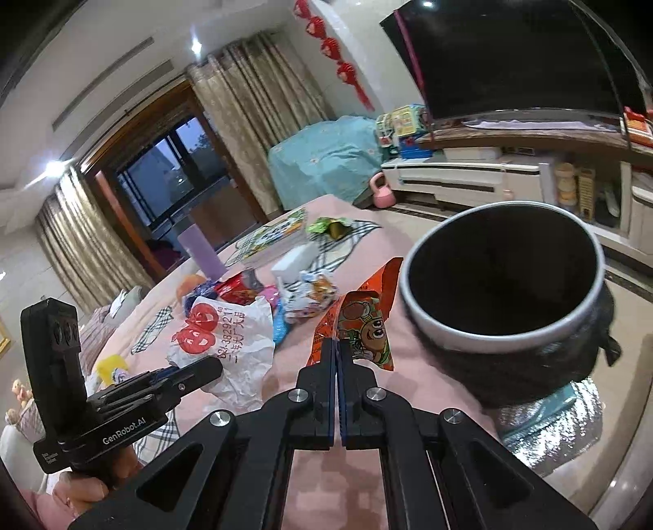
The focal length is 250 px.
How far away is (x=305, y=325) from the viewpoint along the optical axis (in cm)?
29.2

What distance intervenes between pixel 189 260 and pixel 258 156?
1.20 m

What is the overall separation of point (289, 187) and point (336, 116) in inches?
40.40

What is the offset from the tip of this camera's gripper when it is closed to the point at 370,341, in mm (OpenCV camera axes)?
(21, -2, 8)

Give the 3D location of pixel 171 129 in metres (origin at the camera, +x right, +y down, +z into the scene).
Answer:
(-2.356, -2.220, 2.627)

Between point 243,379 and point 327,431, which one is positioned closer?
point 327,431

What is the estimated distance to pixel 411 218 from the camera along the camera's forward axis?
1.47 m

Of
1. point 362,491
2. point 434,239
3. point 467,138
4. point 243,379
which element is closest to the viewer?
point 362,491

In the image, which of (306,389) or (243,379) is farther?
(243,379)

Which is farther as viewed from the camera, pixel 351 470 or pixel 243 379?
pixel 243 379

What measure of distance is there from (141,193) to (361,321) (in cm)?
440.3

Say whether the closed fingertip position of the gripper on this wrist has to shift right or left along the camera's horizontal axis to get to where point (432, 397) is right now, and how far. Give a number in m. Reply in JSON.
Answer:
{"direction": "right", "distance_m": 0.069}

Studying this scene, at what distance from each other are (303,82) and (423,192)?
1869 millimetres

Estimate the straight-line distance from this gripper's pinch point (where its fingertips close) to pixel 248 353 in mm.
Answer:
86

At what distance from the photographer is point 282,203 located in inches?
94.44

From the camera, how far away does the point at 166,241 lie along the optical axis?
123.91 inches

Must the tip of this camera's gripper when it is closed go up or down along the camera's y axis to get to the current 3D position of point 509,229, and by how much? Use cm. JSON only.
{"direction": "up", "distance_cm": 9.7}

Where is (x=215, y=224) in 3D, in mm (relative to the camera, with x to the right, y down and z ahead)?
(-1808, -863, 3560)

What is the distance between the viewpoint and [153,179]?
2990 mm

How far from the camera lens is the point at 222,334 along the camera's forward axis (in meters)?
0.18

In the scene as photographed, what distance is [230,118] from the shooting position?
1.94 m

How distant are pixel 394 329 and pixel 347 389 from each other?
134 millimetres

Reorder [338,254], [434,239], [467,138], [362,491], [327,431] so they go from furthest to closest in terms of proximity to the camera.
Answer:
[467,138]
[338,254]
[434,239]
[362,491]
[327,431]

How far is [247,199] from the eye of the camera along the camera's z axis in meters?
2.55

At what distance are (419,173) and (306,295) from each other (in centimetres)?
131.8

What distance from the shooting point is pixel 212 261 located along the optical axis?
0.61 metres

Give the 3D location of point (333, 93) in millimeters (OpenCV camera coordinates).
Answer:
(17, -1825, 1957)
